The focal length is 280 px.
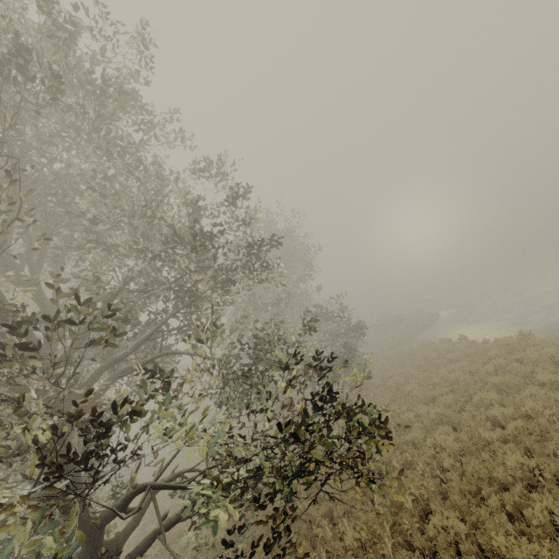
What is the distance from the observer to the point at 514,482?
6.26 metres

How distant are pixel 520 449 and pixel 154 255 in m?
10.6

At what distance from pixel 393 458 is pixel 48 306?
10.7 meters

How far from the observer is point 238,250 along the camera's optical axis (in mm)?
8938

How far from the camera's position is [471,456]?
7770 mm

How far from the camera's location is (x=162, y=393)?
4.80 metres

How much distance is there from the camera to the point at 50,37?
508 centimetres

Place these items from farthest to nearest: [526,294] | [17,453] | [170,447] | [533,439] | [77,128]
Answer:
[170,447] > [526,294] > [533,439] > [77,128] > [17,453]

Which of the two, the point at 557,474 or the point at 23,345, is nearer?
the point at 23,345

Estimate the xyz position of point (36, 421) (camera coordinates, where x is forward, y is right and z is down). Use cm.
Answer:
(296, -258, 150)

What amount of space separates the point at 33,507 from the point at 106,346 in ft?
6.23

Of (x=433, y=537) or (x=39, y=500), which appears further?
(x=433, y=537)

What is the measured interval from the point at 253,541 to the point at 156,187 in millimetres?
8674

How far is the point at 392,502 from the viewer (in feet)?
24.3

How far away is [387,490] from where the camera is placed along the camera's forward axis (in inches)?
322

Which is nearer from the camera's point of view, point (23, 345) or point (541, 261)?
point (23, 345)

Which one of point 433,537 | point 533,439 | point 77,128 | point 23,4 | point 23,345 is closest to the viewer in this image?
point 23,345

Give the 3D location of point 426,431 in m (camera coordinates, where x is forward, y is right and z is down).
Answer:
(9.75, 5.13, 5.29)

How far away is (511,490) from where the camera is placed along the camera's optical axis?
5.98 meters

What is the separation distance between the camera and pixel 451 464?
7.77 metres

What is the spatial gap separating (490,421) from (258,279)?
8915 mm
